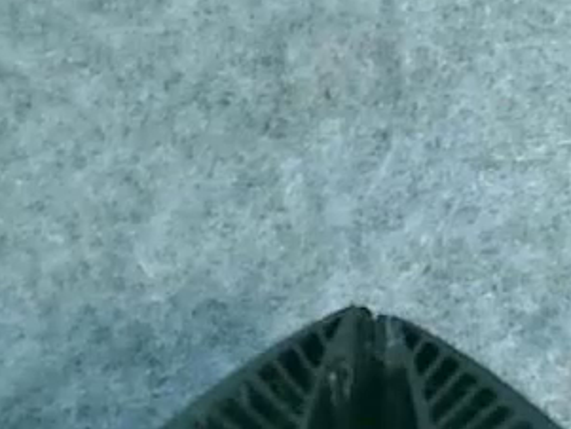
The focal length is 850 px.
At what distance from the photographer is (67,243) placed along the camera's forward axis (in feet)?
0.540

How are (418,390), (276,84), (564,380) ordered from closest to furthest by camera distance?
(418,390) < (564,380) < (276,84)

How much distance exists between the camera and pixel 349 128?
0.546 ft

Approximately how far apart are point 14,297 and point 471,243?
0.082 metres

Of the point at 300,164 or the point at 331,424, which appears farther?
the point at 300,164

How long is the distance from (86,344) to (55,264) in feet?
0.052

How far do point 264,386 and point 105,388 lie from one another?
5.6cm

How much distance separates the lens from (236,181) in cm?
16.5

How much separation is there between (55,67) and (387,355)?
0.095m

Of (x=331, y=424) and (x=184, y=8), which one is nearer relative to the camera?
(x=331, y=424)

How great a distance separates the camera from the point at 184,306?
0.159 meters

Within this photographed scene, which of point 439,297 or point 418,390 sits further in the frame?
point 439,297

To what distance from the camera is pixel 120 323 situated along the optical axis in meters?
0.160

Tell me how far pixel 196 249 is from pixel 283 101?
1.31 inches

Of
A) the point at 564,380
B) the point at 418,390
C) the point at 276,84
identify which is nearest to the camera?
the point at 418,390

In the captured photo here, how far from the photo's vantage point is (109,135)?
0.170m

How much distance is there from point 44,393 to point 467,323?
0.074 meters

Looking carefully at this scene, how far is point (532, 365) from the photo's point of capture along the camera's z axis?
15.1 cm

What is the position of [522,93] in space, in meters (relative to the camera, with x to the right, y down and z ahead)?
(0.047, -0.024, 0.166)

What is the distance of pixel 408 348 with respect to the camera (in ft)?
0.383

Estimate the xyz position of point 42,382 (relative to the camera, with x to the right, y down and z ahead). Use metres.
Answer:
(-0.041, 0.029, 0.158)

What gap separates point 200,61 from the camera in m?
0.173

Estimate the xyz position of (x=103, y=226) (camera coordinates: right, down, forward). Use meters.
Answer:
(-0.033, 0.002, 0.165)
